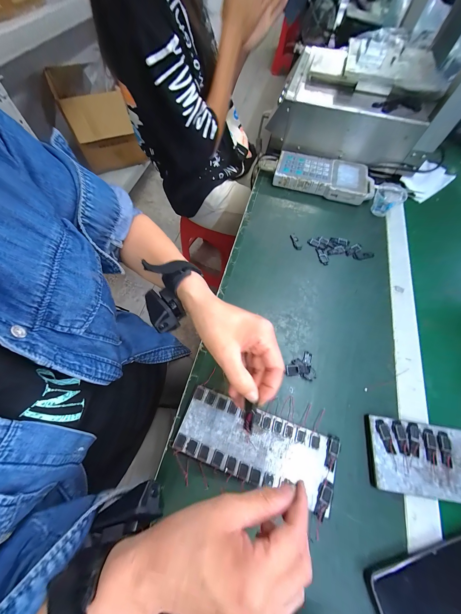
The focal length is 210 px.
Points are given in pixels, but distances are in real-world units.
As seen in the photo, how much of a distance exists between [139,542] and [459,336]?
1.906ft

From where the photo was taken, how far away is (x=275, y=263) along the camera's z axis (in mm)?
403

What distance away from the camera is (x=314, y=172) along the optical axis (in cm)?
47.8

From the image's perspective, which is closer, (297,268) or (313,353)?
(313,353)

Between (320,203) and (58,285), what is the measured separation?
50.7cm

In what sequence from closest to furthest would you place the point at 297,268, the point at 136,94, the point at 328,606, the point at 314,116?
the point at 328,606 → the point at 297,268 → the point at 314,116 → the point at 136,94

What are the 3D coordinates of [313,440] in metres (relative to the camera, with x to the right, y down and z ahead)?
(0.108, 0.174, 0.278)

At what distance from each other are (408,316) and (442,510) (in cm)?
25.9

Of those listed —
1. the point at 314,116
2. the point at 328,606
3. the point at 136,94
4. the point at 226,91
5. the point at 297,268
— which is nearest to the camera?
the point at 328,606

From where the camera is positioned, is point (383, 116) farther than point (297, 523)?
Yes

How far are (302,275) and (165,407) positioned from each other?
1.282 feet

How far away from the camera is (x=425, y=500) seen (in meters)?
0.26

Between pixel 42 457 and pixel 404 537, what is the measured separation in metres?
0.39

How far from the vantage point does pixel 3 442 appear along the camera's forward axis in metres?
0.16

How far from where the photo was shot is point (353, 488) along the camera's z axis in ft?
0.87

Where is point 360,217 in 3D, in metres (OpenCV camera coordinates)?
(0.287, -0.197, 0.468)

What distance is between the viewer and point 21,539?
0.20 m

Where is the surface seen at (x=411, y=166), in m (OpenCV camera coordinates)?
(0.413, -0.320, 0.484)

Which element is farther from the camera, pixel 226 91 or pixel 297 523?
pixel 226 91

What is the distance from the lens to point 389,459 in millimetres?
270

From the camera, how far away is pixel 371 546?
24.3cm

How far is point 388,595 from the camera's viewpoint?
0.22 m

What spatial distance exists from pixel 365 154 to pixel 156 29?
0.51 m
